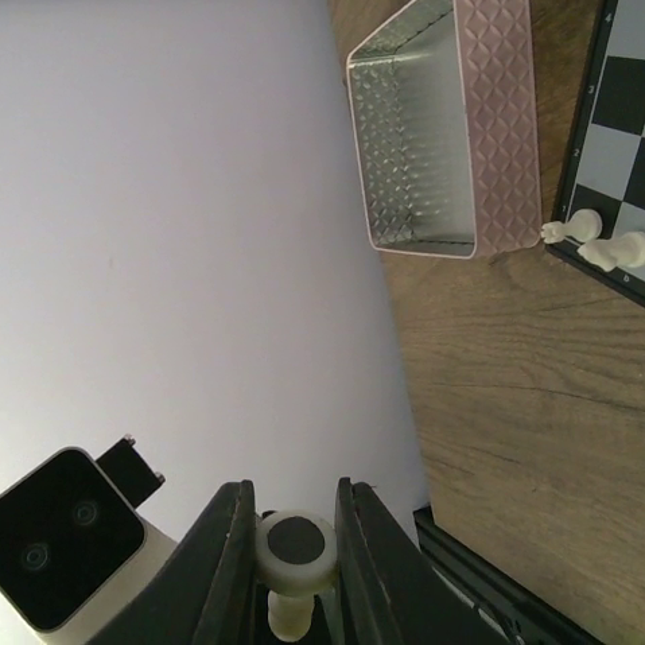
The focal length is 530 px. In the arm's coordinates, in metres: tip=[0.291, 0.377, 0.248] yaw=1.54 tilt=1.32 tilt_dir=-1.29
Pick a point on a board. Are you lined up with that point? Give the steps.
Board: pixel (644, 151)
Going straight down, the gripper lands at: (295, 512)
Offset right in the picture ≈ -0.140 m (as if seen from straight overhead; perspective puts the point's pixel right of the landing spot)
Offset up in the picture ≈ -0.017 m (as if seen from straight overhead; perspective puts the point's pixel above the landing spot)
Picture right, in the arm's axes = (cos(yaw), sin(yaw)) = (cos(1.54), sin(1.54)) = (0.031, 1.000)
Picture up, in the arm's axes = (-sin(yaw), cos(yaw)) = (-1.000, 0.031)
Move = offset right · picture right + offset up · picture up = -0.140 · (0.031, 1.000) + (-0.017) · (-1.000, 0.031) = (0.013, -0.141) m
Target = tip + move = (0.291, 0.377) + (0.013, -0.141) = (0.304, 0.236) m
Distance to move = √(0.013² + (-0.141)²) = 0.142 m
Lined up (within 0.02 m)? 0.142 ≥ 0.02, so no
